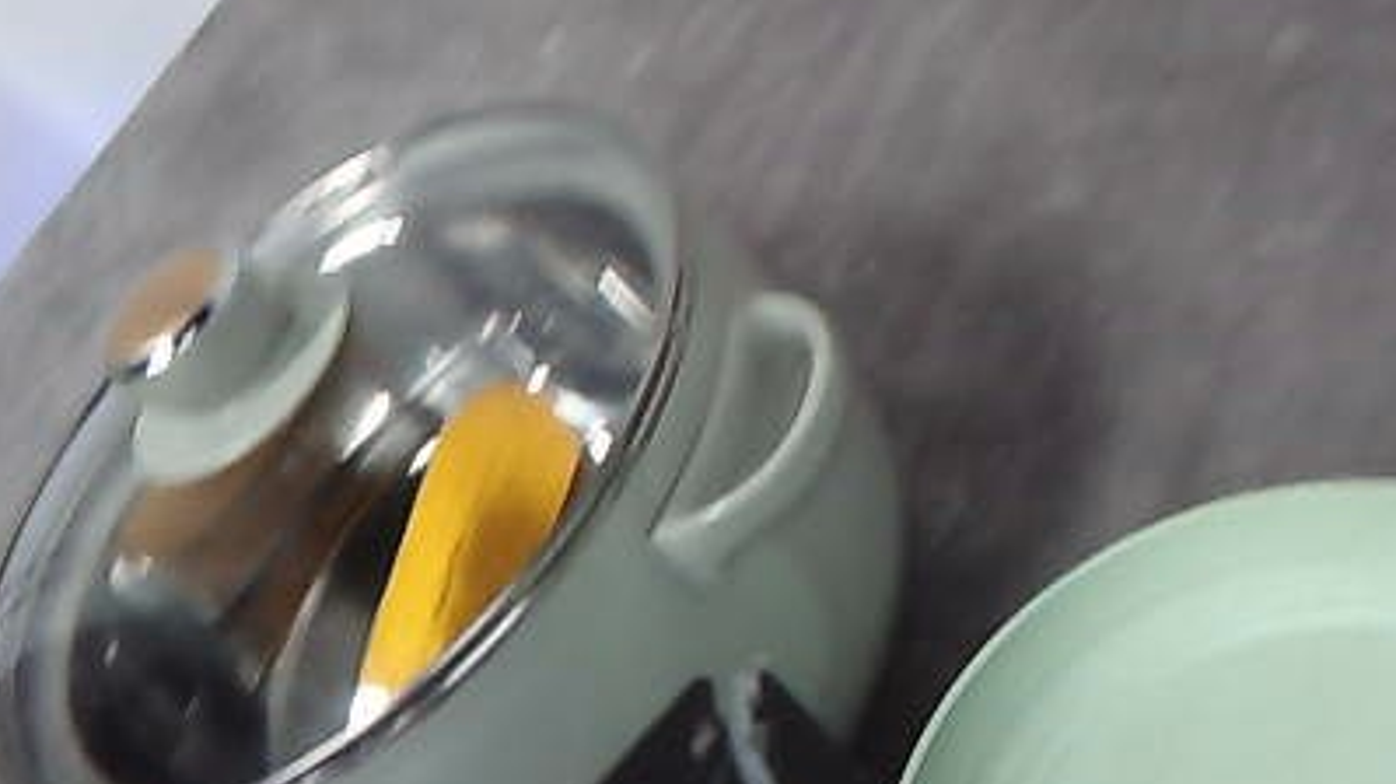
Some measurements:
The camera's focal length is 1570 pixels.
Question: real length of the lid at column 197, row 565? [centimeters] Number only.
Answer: 23.6

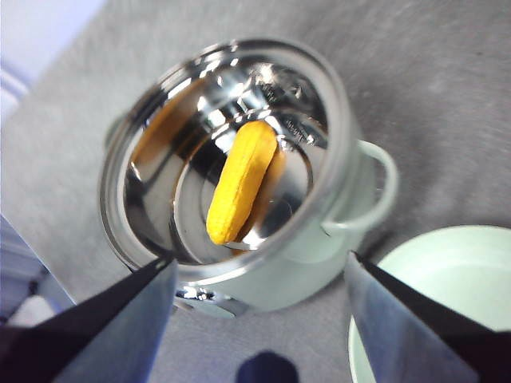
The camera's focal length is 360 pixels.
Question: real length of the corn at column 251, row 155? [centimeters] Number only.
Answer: 13.5

